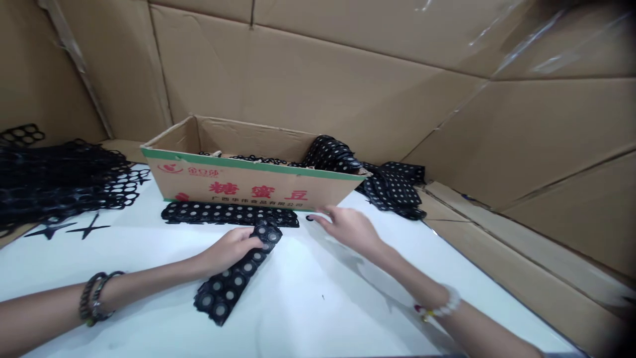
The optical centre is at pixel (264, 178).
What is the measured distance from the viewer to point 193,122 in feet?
1.45

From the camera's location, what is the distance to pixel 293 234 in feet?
1.06

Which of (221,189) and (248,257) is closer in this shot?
(248,257)

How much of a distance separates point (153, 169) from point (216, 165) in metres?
0.11

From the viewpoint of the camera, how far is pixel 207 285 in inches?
8.46

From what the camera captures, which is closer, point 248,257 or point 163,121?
point 248,257

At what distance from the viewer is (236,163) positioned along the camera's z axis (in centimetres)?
26.4

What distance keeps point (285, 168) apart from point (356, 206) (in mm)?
331

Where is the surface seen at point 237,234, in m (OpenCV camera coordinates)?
(-0.042, 0.114, 0.240)

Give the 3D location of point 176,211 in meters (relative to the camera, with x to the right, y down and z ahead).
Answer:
(-0.177, 0.088, 0.315)

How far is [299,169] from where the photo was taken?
27.6 cm

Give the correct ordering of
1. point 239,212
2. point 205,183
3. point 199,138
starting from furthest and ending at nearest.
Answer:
point 199,138
point 239,212
point 205,183

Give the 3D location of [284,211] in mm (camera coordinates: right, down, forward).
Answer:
(45, 102, 362)

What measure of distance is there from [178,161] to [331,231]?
0.981 feet

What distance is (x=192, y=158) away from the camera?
25.5 cm

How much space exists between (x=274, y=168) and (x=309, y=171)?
0.210ft

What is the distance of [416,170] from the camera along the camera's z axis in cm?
56.4

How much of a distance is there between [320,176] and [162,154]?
272mm

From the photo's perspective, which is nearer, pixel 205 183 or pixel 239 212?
pixel 205 183

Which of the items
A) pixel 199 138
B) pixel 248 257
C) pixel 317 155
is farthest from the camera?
pixel 199 138

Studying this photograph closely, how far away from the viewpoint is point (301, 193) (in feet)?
1.07

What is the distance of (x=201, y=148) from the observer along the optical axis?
0.54 m

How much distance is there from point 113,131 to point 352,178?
2.428 ft
